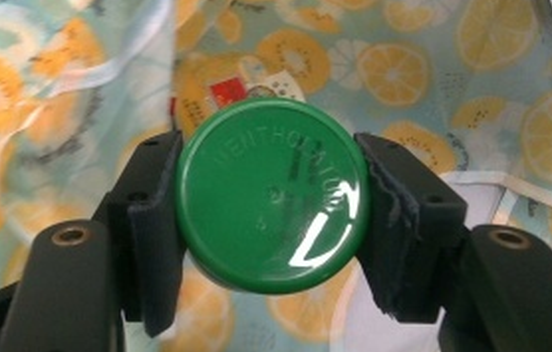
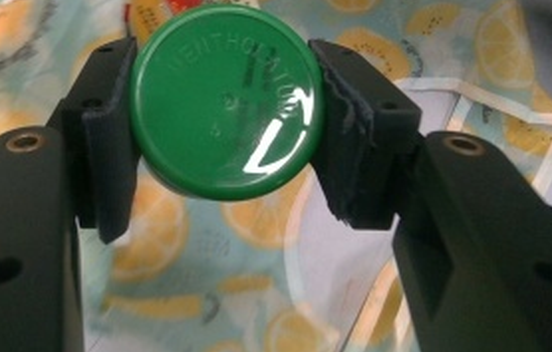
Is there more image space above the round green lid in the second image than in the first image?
no
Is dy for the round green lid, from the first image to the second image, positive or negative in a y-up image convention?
positive
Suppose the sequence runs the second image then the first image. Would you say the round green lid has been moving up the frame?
no
